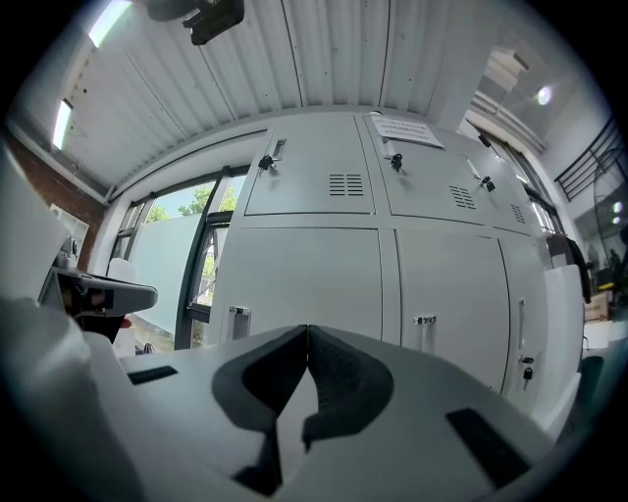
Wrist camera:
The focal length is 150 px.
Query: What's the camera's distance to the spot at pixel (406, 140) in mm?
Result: Estimated at 321 mm.
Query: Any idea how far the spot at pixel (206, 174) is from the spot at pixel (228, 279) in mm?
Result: It comes to 2019 mm.
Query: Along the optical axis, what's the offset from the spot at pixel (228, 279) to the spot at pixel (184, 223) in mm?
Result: 1127 mm farther.
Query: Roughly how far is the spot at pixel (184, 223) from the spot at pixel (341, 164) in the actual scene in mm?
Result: 1853 mm
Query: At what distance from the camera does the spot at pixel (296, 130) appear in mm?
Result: 378 mm or so.
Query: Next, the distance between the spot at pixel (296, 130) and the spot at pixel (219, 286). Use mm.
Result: Roughly 474 mm.
